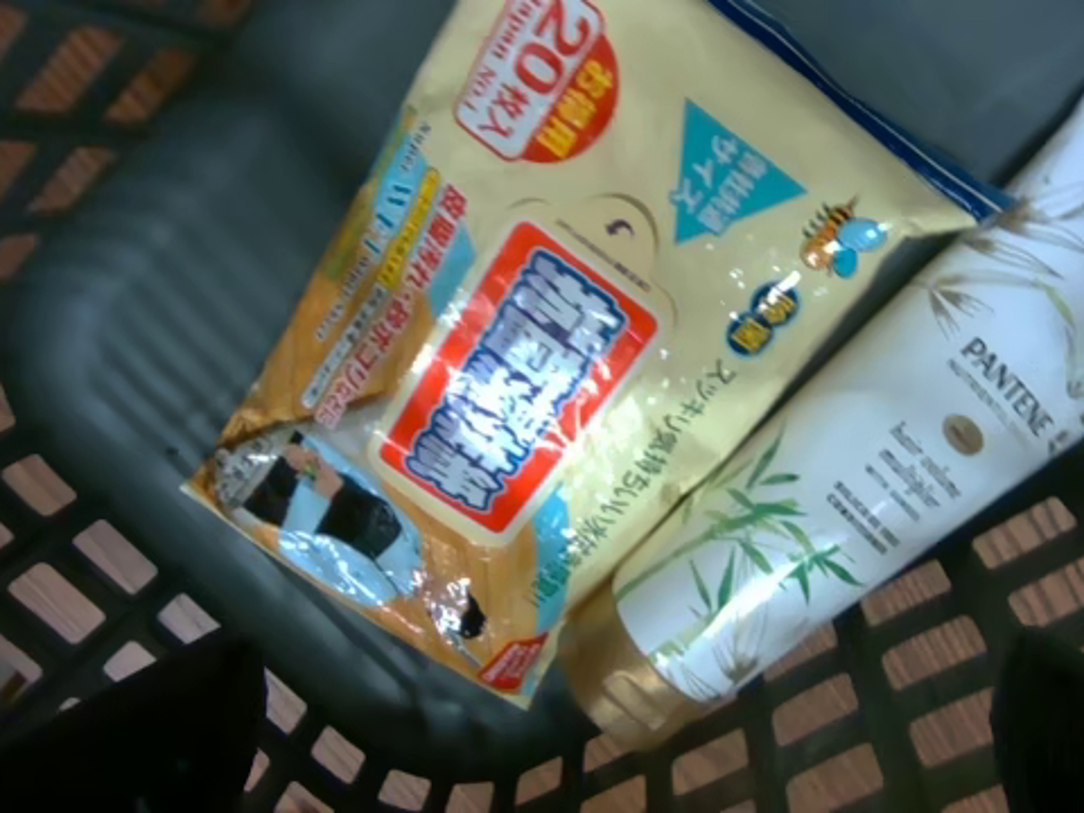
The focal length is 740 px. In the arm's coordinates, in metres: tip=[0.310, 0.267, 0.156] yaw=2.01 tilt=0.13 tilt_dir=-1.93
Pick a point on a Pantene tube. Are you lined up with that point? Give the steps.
Pantene tube: at (1080, 301)
Going straight down, the gripper lands at: (645, 399)
Error right in the picture ~ 0.108 m
Error up in the picture ~ 0.027 m
Picture right, in the arm's axes = (cos(yaw), sin(yaw)) = (cos(2.01), sin(2.01)) = (-0.425, 0.905)
Picture up, in the arm's axes = (-sin(yaw), cos(yaw)) = (-0.905, -0.425)
Move = error right * picture right + error up * picture up = 0.108 * (-0.425, 0.905) + 0.027 * (-0.905, -0.425) = (-0.070, 0.086) m
Goal = tip + move = (0.310, 0.267) + (-0.070, 0.086) = (0.240, 0.353) m
Distance to move = sqrt((-0.070)**2 + 0.086**2) = 0.111 m
Lined up (within 0.02 m)? 0.111 >= 0.02, so no
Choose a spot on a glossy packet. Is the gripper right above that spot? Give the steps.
Glossy packet: at (640, 204)
Going straight down, the gripper lands at: (645, 399)
Error right in the picture ~ -0.003 m
Error up in the picture ~ 0.049 m
Picture right, in the arm's axes = (cos(yaw), sin(yaw)) = (cos(2.01), sin(2.01)) = (-0.425, 0.905)
Picture up, in the arm's axes = (-sin(yaw), cos(yaw)) = (-0.905, -0.425)
Move = error right * picture right + error up * picture up = -0.003 * (-0.425, 0.905) + 0.049 * (-0.905, -0.425) = (-0.043, -0.024) m
Goal = tip + move = (0.310, 0.267) + (-0.043, -0.024) = (0.267, 0.243) m
Distance to move = sqrt((-0.043)**2 + (-0.024)**2) = 0.049 m
Lined up (within 0.02 m)? 0.049 >= 0.02, so no
